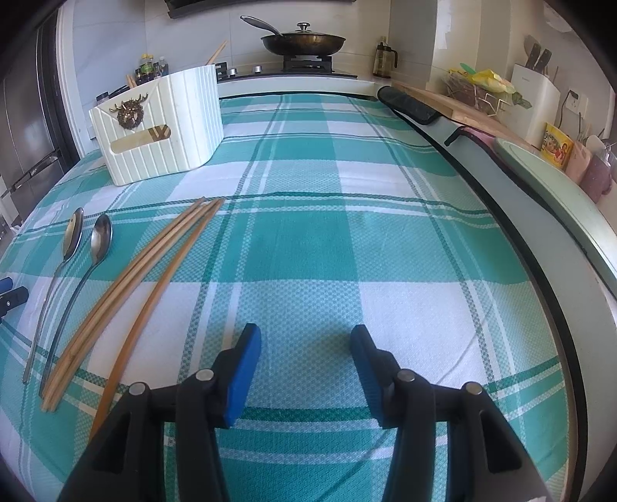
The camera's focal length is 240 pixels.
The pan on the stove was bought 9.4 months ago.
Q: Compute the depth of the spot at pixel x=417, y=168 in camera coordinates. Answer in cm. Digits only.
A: 25.5
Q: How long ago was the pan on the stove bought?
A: 9.4 months ago
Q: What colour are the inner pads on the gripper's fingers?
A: Blue
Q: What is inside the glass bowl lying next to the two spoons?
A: There's no glass bowl there; chopsticks lie beside the spoons.
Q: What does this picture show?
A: A robot gripper is over a checked tablecloth in a kitchen, with chopsticks, two spoons and a utensil holder on the left and a pan on a stove in the background.
